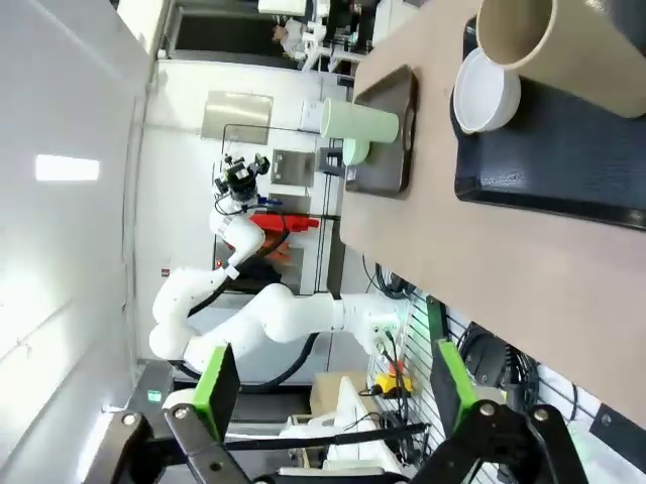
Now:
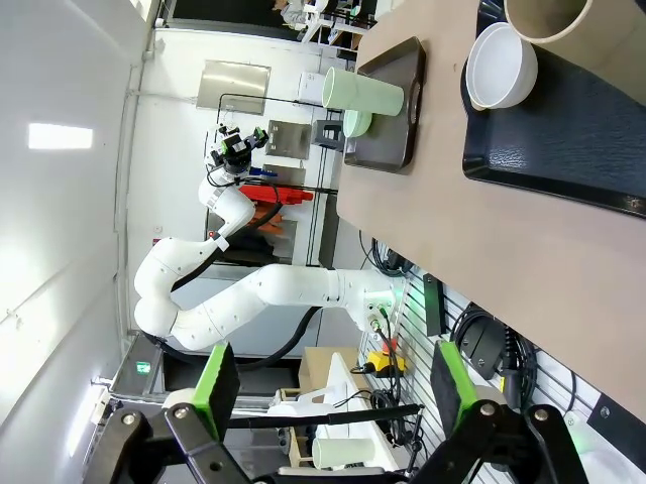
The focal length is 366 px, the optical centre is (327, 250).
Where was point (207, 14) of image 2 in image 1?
[208, 45]
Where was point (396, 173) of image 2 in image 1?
[394, 199]
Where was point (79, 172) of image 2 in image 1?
[86, 204]
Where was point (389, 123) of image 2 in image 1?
[385, 150]
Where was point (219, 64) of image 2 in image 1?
[222, 94]
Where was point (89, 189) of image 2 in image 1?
[96, 220]
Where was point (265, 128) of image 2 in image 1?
[268, 156]
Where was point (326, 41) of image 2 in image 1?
[326, 69]
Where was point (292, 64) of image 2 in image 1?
[293, 92]
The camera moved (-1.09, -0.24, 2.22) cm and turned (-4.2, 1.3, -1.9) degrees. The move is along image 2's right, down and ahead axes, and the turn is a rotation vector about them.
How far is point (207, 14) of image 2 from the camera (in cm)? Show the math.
Same point in image 1: (208, 45)
Lens distortion: too large to triangulate
Depth: about 340.9 cm
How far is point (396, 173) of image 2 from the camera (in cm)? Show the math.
Same point in image 1: (394, 199)
Lens distortion: small
With the camera's turn undone = (394, 199) rotated by (4.2, -1.3, 1.9) degrees = (388, 174)
Shift in x = 388 - 396 = -8 px, too small to triangulate
Depth: about 75.6 cm
